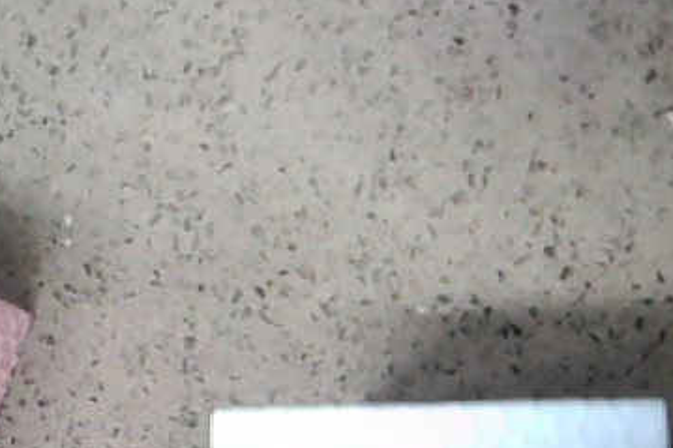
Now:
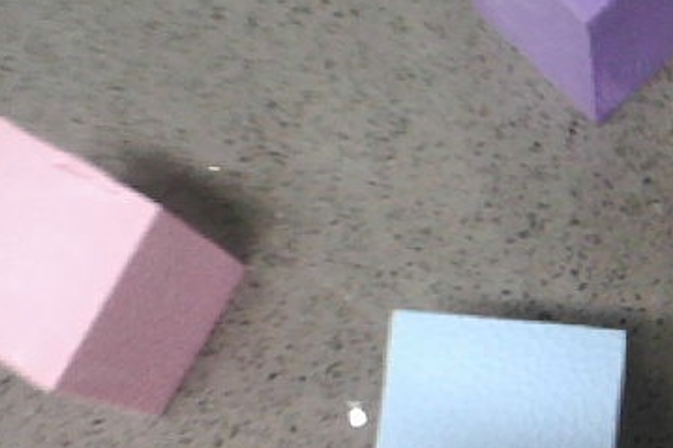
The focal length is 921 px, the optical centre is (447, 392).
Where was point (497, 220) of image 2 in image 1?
[411, 179]
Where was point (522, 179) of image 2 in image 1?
[442, 104]
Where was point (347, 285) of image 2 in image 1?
[191, 321]
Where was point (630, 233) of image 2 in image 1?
[634, 171]
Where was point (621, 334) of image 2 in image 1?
[658, 415]
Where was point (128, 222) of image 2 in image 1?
out of view
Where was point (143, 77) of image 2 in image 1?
out of view
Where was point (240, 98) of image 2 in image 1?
out of view
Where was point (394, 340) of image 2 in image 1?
out of view
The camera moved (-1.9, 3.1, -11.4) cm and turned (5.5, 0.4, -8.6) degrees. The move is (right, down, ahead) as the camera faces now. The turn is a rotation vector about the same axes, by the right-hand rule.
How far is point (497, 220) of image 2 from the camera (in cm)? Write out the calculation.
Match in image 1: (411, 179)
Lens distortion: small
Without the rotation = (411, 179) rotated by (-5.5, -0.4, 8.6) degrees = (430, 267)
Shift in x = 430 - 497 = -67 px
Pixels from centre = 430 - 447 = -17 px
Depth = (focal length · move right - pixels from centre · move ahead) / shift = (921 · (-1.9) - (-17) · (-11.4)) / (-67) = (-1749.9 - 193.8) / (-67) = -1943.7 / (-67) = 29.0 cm
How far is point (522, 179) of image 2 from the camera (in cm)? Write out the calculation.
Match in image 1: (442, 104)
Lens distortion: small
Without the rotation = (442, 104) rotated by (-5.5, -0.4, 8.6) degrees = (471, 200)
Shift in x = 471 - 522 = -51 px
Pixels from centre = 471 - 447 = 24 px
Depth = (focal length · move right - pixels from centre · move ahead) / shift = (921 · (-1.9) - 24 · (-11.4)) / (-51) = (-1749.9 - (-273.6)) / (-51) = -1476.3 / (-51) = 28.9 cm
